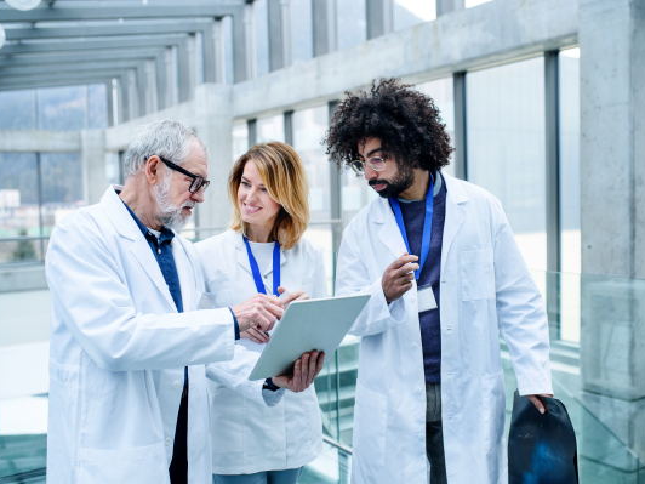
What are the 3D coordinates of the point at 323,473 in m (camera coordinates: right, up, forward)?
(0.00, -1.27, 3.23)

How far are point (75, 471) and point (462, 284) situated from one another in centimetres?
128

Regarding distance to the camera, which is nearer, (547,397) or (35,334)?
(547,397)

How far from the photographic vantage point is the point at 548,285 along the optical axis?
341cm

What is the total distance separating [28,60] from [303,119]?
6.30 metres

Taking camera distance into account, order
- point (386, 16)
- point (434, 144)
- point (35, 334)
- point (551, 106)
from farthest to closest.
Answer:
1. point (35, 334)
2. point (386, 16)
3. point (551, 106)
4. point (434, 144)

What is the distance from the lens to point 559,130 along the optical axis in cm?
575

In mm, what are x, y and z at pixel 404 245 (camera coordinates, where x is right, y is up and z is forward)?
(286, -13, 2053)

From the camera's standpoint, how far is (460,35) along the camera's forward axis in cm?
604

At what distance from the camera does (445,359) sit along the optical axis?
1952mm

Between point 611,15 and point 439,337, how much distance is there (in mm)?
3624

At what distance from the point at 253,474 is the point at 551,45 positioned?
484 cm

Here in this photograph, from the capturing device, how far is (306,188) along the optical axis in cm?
223

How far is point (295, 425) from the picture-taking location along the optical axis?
200 centimetres

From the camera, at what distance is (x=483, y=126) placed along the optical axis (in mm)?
6504

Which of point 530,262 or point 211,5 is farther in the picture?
point 211,5

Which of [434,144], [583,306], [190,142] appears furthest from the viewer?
[583,306]

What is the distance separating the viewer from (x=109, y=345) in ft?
4.73

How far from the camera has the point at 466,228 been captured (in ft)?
6.67

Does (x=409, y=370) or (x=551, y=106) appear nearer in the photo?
(x=409, y=370)

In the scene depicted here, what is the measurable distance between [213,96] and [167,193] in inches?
347

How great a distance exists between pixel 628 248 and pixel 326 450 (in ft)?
9.15

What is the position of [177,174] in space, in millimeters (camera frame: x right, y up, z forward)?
(-429, 201, 1752)
